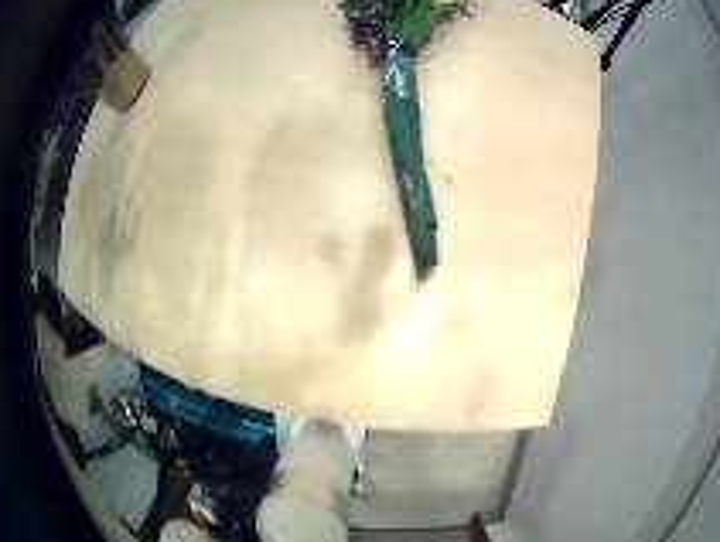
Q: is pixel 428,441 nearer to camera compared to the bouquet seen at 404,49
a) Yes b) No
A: b
